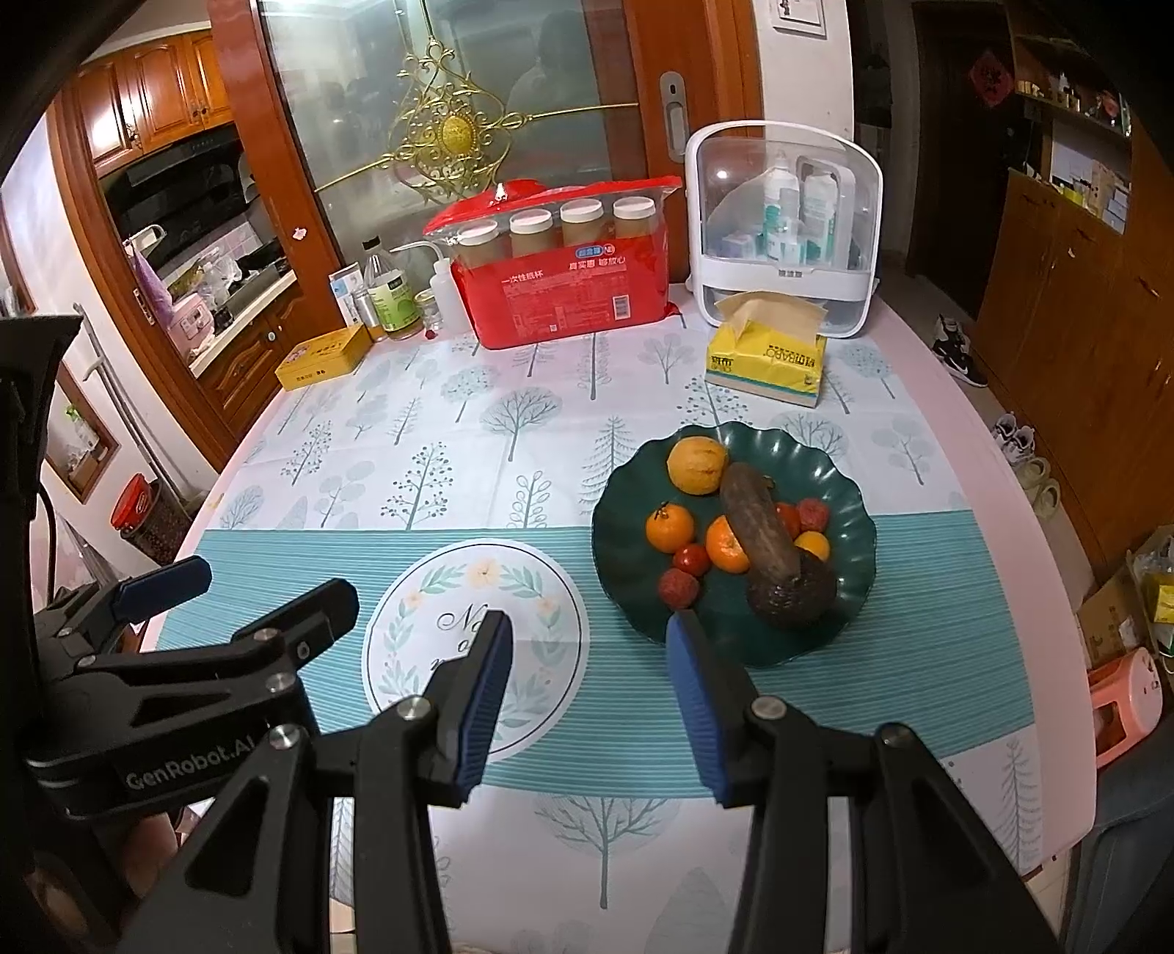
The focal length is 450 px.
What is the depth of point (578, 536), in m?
0.390
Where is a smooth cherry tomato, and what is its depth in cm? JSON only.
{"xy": [693, 558], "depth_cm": 32.9}
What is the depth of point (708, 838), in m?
0.223
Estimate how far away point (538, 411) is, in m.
0.509
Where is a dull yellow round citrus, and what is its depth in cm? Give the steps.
Position in the image: (698, 464)
Endpoints: (684, 493), (707, 438)
Span in pixels = sqrt((707 - 684)**2 + (493 - 438)**2) = 60 px
True span ~ 5.0 cm
Distance = focal length * true span / span in pixels = 450 * 5.0 / 60 = 37.5 cm
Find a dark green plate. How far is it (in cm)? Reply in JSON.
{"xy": [858, 506], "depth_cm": 33.2}
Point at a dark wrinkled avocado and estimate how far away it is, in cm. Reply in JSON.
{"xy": [795, 595], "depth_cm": 26.9}
